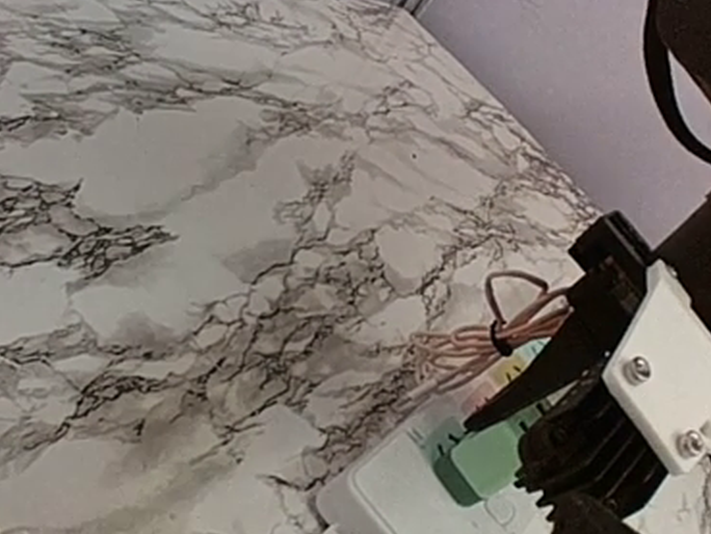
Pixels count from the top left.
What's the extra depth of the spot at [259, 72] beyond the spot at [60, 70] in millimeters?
roughly 132 mm
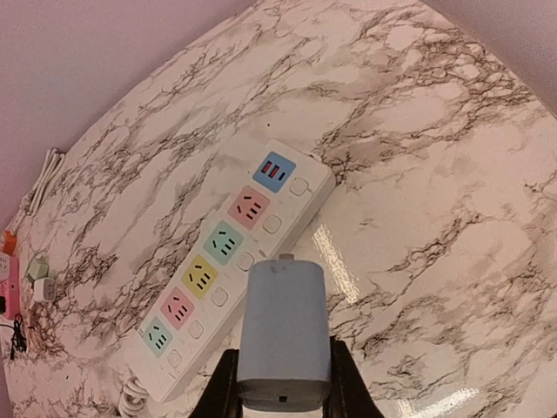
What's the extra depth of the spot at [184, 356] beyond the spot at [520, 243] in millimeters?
roughly 56 mm
